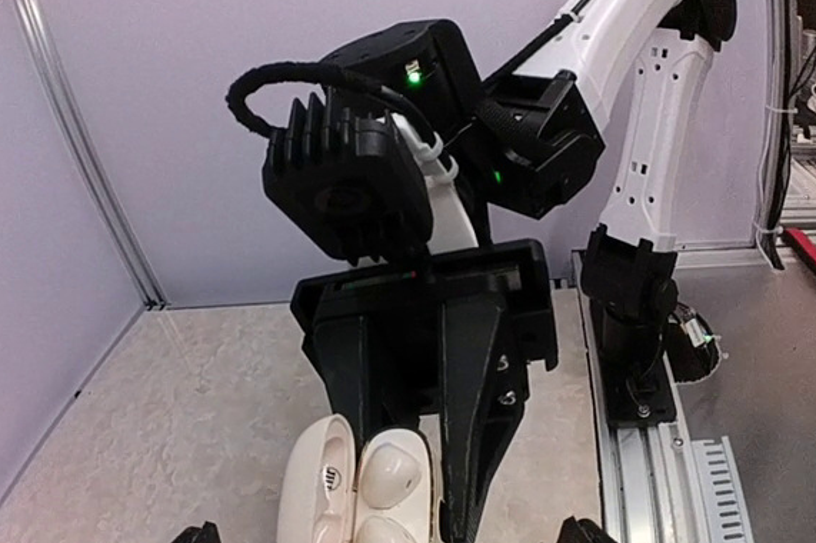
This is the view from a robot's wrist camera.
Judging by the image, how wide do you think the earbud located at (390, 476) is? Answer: 1.7 cm
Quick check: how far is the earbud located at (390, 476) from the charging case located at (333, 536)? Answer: 2.2 cm
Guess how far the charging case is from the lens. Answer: 12.0 cm
